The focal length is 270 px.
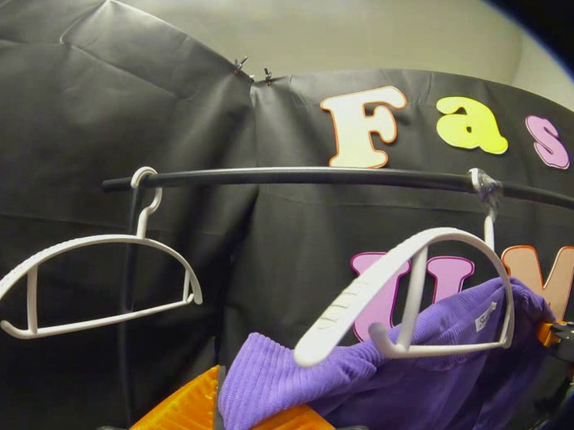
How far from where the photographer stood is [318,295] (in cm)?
63.3

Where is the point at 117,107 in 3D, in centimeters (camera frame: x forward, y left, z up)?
(41.0, 31.7, 25.8)

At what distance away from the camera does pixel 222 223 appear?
662mm

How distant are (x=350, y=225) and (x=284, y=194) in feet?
0.723

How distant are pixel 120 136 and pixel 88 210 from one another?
18.3 centimetres

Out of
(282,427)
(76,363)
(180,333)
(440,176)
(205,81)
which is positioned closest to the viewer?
(282,427)

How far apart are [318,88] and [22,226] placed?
0.968 metres

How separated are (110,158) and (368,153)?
0.635m

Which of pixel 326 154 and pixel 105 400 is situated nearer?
pixel 105 400

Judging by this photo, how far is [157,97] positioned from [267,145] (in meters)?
0.421

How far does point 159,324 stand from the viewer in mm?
480

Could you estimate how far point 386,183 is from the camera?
0.750 ft

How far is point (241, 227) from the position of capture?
2.408 ft

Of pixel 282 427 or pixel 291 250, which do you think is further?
pixel 291 250

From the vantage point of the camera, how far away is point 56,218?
278 mm

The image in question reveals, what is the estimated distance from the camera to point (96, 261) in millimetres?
333

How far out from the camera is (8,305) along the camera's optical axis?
184 millimetres

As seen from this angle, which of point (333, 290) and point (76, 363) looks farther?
point (333, 290)

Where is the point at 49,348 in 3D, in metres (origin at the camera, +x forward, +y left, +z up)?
(0.243, 0.371, -0.238)

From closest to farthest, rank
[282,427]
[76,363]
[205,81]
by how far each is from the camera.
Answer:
[282,427]
[76,363]
[205,81]

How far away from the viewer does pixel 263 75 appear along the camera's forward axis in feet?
3.383

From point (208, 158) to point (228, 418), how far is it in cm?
65.2

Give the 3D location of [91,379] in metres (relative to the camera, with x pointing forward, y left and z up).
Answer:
(0.296, 0.344, -0.342)
